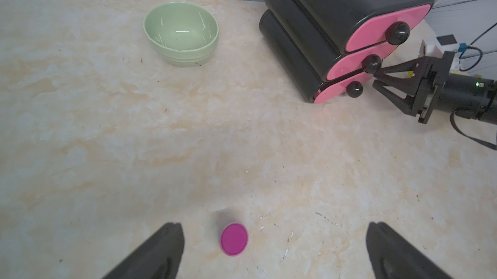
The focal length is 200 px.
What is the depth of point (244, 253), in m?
0.248
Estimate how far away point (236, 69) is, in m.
0.375
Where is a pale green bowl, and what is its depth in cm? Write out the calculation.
Location: (180, 25)
Edge pixels: (181, 1), (181, 66)
Span in the image = 66 - 1 = 65 px
Actual span ≈ 10.8 cm
Depth = focal length × actual span / span in the image = 200 × 10.8 / 65 = 33.2 cm
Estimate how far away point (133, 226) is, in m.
0.235
